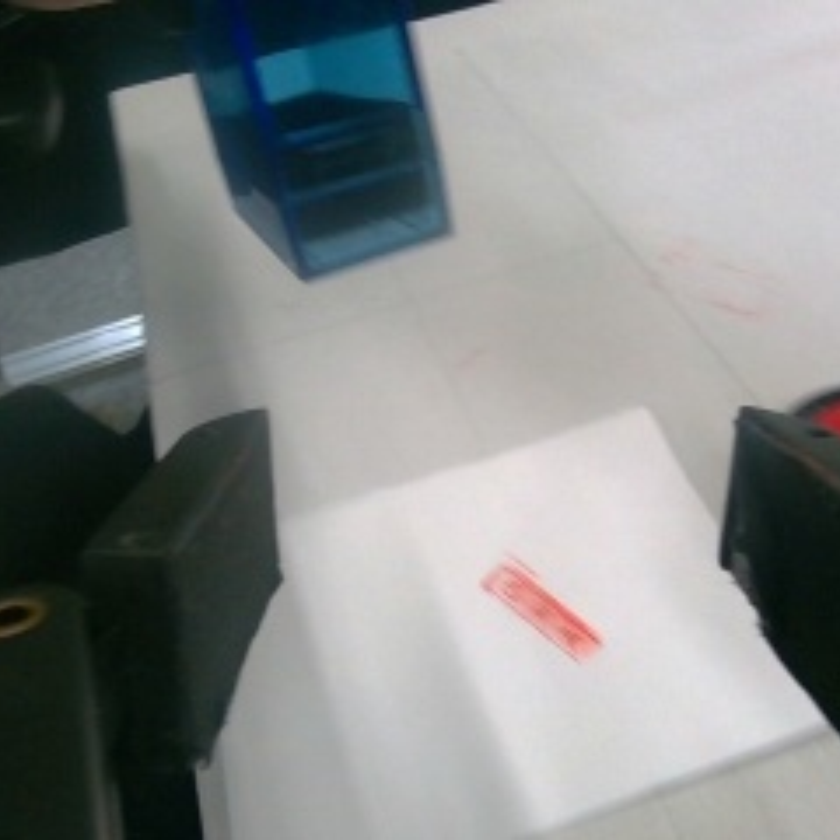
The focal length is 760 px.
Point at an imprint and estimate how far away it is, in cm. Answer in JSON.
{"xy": [540, 607], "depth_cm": 21.6}
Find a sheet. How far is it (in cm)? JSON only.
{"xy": [603, 701], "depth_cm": 19.7}
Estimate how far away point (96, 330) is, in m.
1.357
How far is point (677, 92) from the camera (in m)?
0.386
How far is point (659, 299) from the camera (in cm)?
29.1
